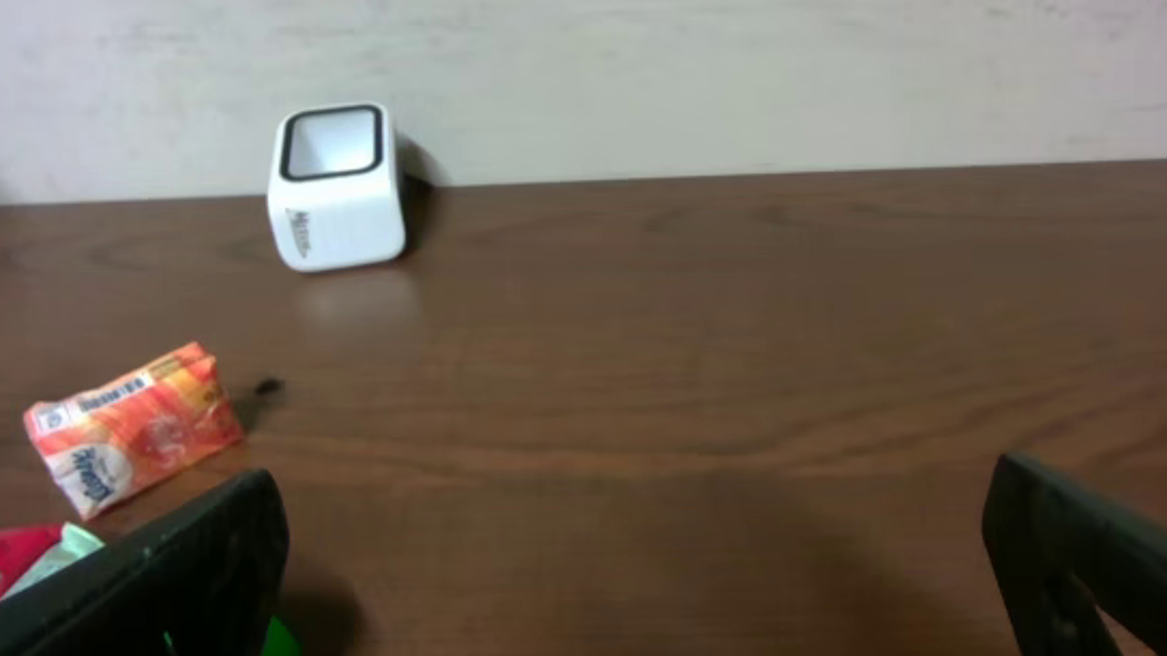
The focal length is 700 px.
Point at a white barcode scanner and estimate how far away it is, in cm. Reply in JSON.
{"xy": [335, 166], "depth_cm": 49.9}
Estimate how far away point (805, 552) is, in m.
0.275
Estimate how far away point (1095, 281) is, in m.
0.426
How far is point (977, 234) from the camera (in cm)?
48.4
